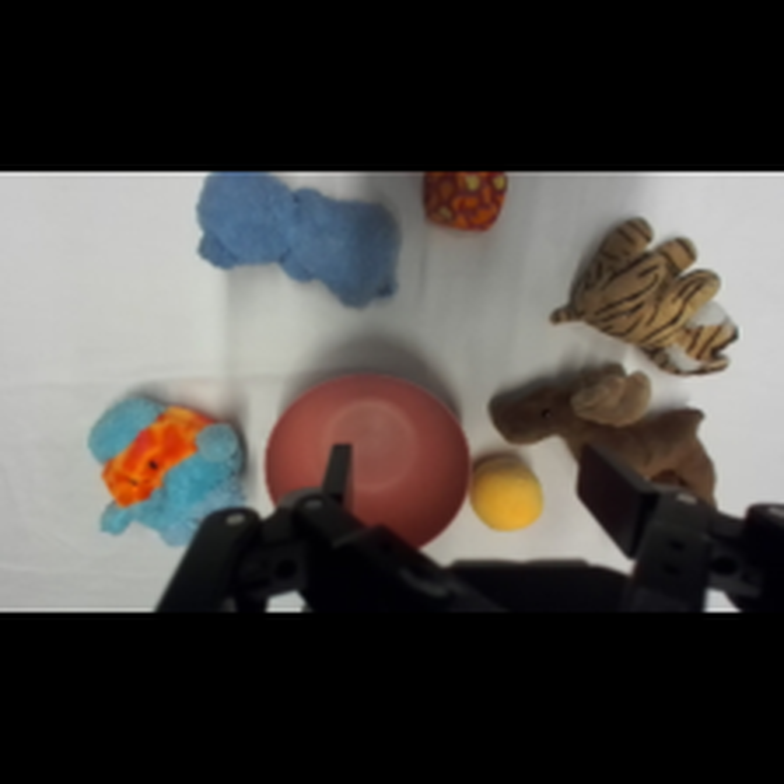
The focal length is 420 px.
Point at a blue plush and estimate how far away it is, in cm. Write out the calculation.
Location: (351, 250)
Endpoints: (201, 210), (393, 264)
Apparent size = sqrt((393 - 201)**2 + (264 - 210)**2) = 199 px
Actual size ~ 13.9 cm
Distance from the camera = focal length * actual size / apparent size = 420 * 13.9 / 199 = 29.3 cm
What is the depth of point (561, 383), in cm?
38.7
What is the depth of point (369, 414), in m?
0.405
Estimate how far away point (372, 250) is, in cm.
31.9
